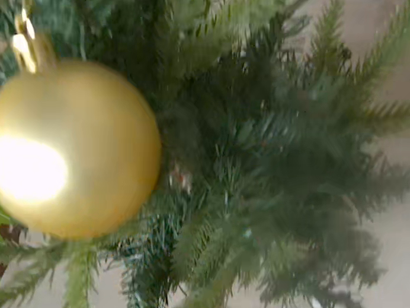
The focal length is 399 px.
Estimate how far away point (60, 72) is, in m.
0.125
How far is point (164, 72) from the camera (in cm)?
20.0
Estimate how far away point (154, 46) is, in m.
0.194
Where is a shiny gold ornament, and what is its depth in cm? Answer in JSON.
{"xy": [70, 149], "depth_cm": 12.1}
